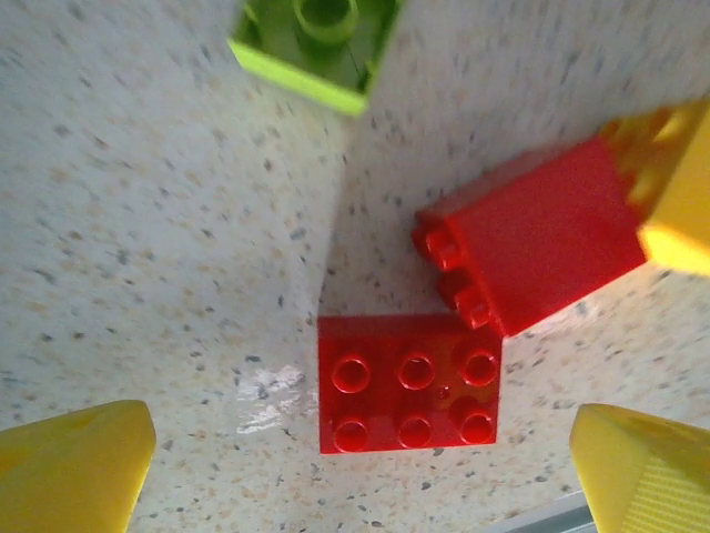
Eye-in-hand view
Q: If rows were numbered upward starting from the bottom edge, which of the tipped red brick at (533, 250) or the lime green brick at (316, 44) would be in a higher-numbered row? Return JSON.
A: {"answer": "the lime green brick"}
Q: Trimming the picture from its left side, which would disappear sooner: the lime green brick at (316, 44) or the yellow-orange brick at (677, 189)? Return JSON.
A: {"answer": "the lime green brick"}
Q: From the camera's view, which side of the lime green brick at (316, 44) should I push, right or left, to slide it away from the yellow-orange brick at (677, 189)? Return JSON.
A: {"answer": "right"}
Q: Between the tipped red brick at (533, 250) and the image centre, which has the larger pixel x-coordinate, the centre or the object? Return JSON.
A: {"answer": "the object"}
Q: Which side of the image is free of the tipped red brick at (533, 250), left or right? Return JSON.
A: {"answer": "left"}
